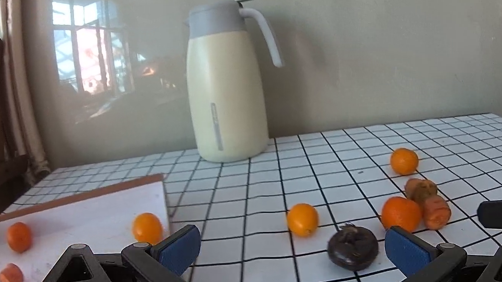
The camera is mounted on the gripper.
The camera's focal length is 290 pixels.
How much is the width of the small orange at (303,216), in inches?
1.2 inches
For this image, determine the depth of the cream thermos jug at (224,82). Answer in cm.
44.0 centimetres
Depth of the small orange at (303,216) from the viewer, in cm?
27.0 centimetres
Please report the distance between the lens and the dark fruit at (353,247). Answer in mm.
221 millimetres
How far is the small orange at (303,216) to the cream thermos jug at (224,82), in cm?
27.4 centimetres
